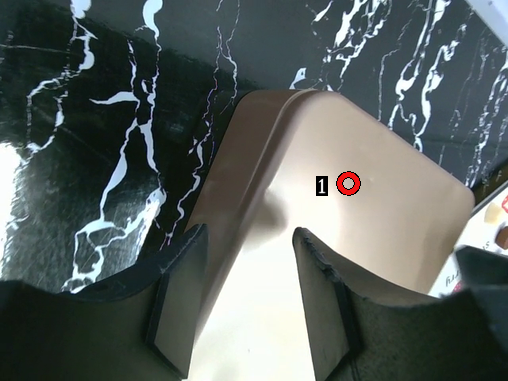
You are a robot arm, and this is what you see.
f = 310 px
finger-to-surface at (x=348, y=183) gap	64 mm
